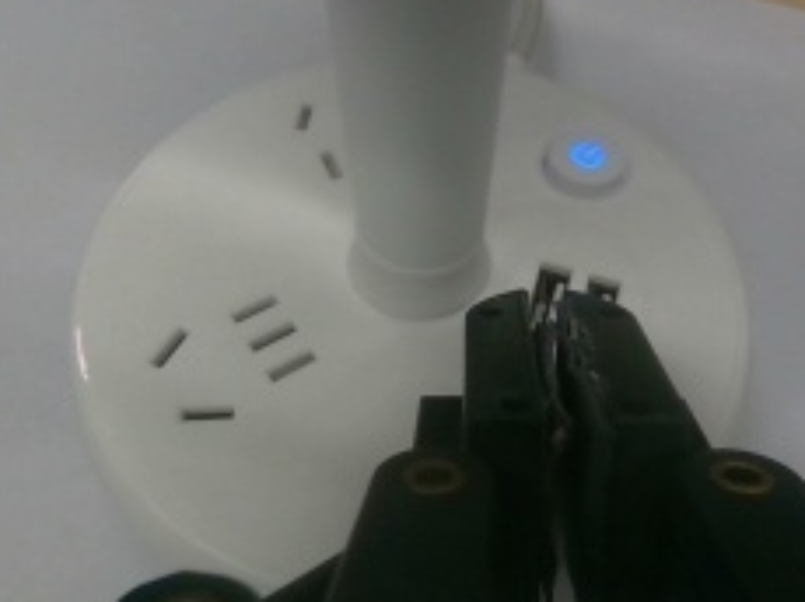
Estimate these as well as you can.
Width across the blue-lit button seen at (586,166), please. Give it in centimetres. Answer: 1.6 cm
Depth estimate for the blue-lit button seen at (586,166), please. Give it in centimetres. Answer: 14.5 cm
